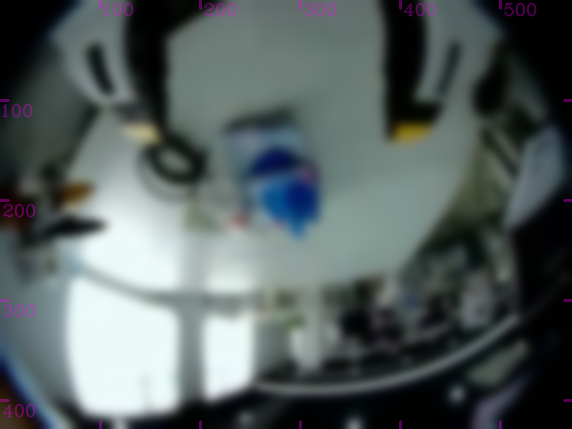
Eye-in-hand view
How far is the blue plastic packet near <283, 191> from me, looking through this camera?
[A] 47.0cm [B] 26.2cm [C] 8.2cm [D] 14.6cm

[B]

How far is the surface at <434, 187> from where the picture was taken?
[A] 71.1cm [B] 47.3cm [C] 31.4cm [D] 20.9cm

[C]

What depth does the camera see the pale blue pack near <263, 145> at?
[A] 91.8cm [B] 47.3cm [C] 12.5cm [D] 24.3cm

[D]

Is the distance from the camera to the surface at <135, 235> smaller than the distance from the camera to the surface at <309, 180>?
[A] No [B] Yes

[A]

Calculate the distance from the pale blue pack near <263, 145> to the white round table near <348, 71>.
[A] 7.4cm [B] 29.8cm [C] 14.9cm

[C]

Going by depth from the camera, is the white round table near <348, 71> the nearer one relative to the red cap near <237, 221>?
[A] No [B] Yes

[B]

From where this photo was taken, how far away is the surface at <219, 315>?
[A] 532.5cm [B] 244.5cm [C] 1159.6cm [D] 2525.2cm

[B]

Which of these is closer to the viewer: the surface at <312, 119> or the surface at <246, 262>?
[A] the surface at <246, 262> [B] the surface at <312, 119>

[B]

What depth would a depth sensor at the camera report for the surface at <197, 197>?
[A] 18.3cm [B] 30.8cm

[B]

